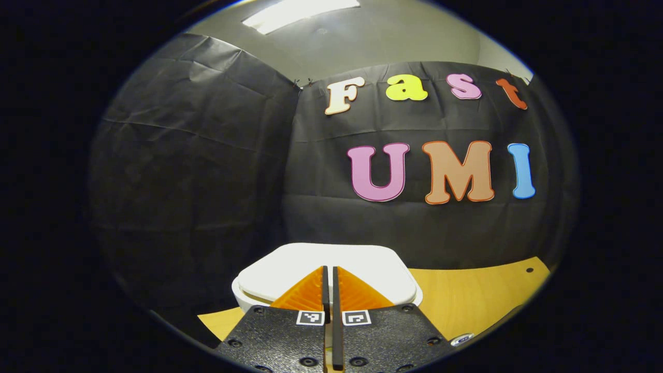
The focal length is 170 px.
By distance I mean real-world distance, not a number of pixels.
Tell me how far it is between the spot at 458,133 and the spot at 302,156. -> 85.4 cm
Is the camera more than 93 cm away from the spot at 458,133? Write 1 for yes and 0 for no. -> 0
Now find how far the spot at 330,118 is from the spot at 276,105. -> 33.5 cm
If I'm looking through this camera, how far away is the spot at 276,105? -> 80.8 cm
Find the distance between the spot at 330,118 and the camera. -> 90.7 cm
